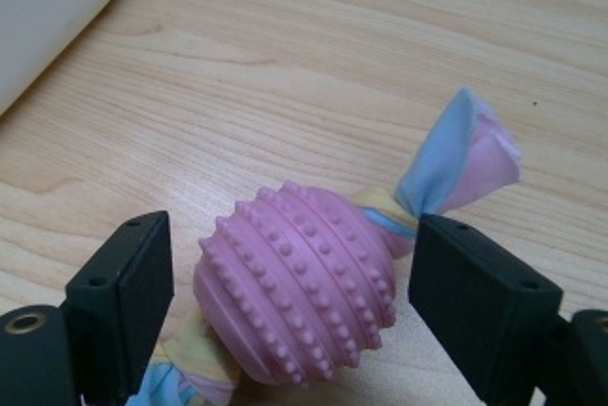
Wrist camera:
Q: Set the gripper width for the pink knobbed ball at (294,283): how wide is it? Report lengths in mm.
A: 43 millimetres.
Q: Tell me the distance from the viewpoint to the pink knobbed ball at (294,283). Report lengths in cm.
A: 8.7 centimetres.
